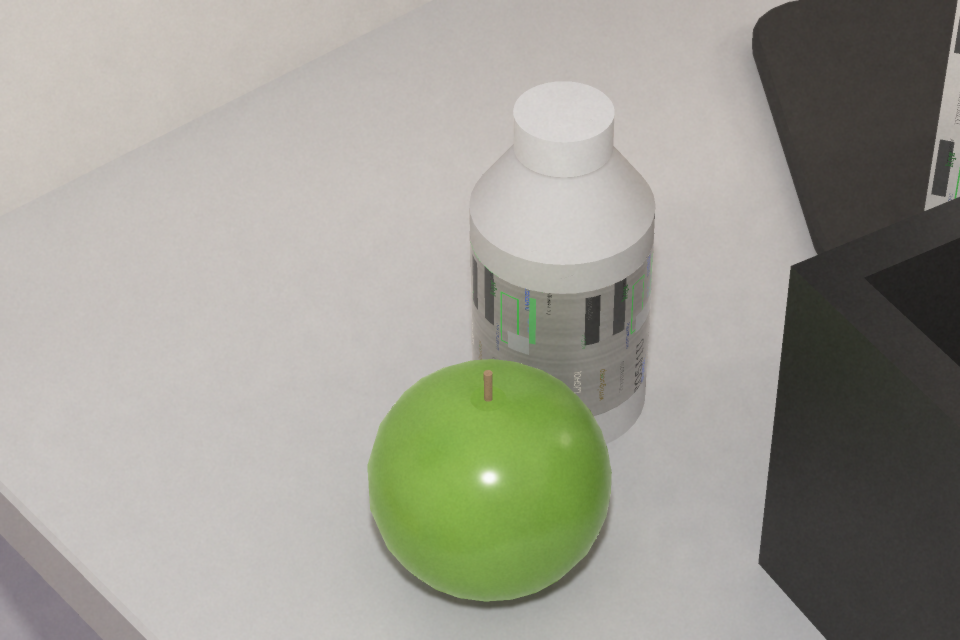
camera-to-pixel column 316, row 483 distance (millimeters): 704
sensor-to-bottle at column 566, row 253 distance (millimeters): 658
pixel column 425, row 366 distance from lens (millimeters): 743
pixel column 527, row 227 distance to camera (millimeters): 659
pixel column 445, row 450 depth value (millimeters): 627
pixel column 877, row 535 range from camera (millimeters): 605
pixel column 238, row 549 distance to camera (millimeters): 683
